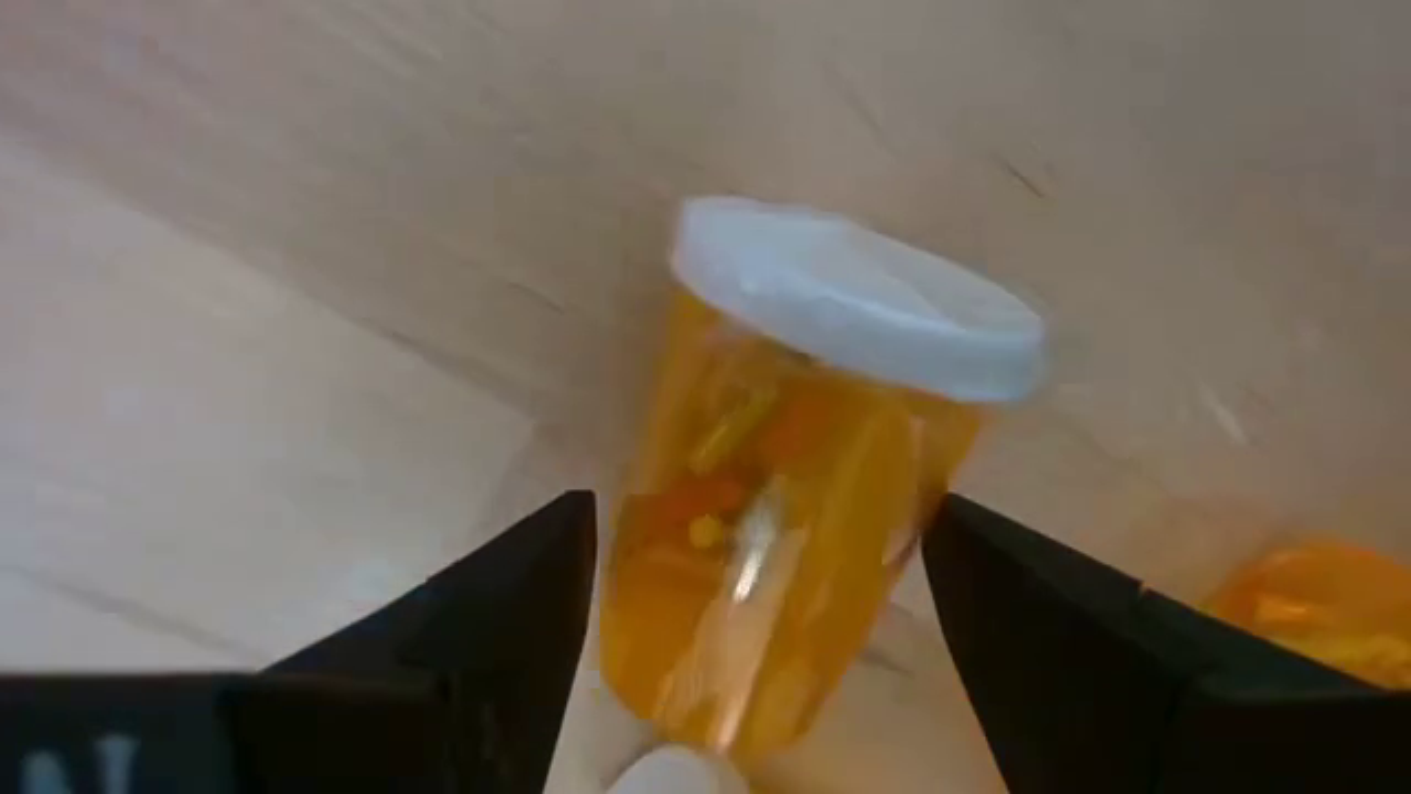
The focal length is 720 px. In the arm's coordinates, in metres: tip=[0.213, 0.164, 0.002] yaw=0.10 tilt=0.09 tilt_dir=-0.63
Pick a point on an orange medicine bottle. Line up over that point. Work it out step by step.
Orange medicine bottle: pixel (781, 497)
Spot straight below the gripper: (772, 517)
Offset right in the image ~ 0.001 m
Offset up in the image ~ 0.008 m
Image right, in the arm's axes = (cos(yaw), sin(yaw)) = (cos(0.10), sin(0.10)) = (0.995, 0.100)
Image up, in the arm's axes = (-sin(yaw), cos(yaw)) = (-0.100, 0.995)
Move = offset right * image right + offset up * image up = 0.001 * (0.995, 0.100) + 0.008 * (-0.100, 0.995) = (0.000, 0.008) m
Goal = tip + move = (0.213, 0.164) + (0.000, 0.008) = (0.213, 0.172) m
Length of the move = sqrt(0.000**2 + 0.008**2) = 0.008 m
Lined up to begin with (within 0.02 m)? 0.008 < 0.02, so yes
